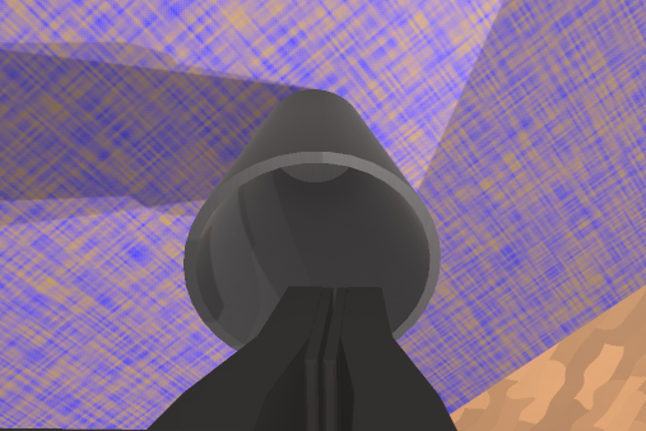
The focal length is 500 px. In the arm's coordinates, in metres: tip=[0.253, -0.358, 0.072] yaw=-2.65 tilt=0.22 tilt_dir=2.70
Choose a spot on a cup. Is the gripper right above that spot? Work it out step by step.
Cup: at (310, 222)
Where the gripper would land: (324, 148)
Offset right in the image ≈ -0.007 m
Offset up in the image ≈ -0.020 m
Image right, in the arm's axes = (cos(yaw), sin(yaw)) = (cos(-2.65), sin(-2.65)) = (-0.882, -0.472)
Image up, in the arm's axes = (-sin(yaw), cos(yaw)) = (0.472, -0.882)
Move = offset right * image right + offset up * image up = -0.007 * (-0.882, -0.472) + (-0.020) * (0.472, -0.882) = (-0.003, 0.021) m
Target = tip + move = (0.253, -0.358) + (-0.003, 0.021) = (0.250, -0.337) m
Length of the move = sqrt((-0.003)^2 + 0.021^2) = 0.021 m
Lined up (within 0.02 m)? 0.021 >= 0.02, so no
